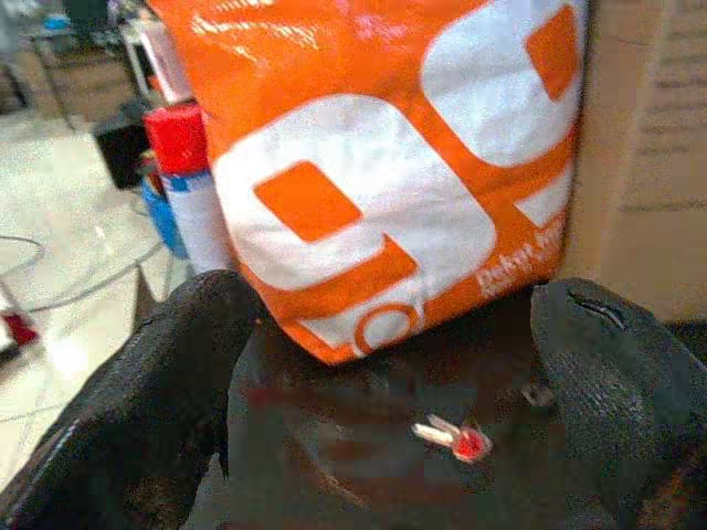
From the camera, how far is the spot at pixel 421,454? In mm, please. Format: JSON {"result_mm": 322}
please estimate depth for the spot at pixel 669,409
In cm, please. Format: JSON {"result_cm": 6}
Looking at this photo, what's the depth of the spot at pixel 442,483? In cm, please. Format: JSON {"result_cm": 30}
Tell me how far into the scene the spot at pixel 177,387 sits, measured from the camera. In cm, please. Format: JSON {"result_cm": 7}
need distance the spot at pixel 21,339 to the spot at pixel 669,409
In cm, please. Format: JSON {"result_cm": 149}
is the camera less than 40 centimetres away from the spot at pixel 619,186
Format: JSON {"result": true}
